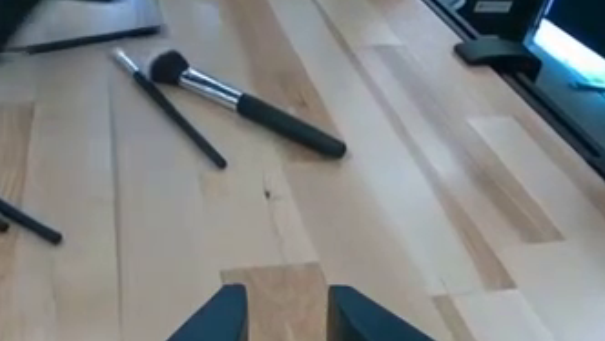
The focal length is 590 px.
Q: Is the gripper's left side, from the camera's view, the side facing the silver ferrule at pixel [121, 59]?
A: yes
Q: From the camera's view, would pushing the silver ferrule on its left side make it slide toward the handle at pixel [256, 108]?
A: yes
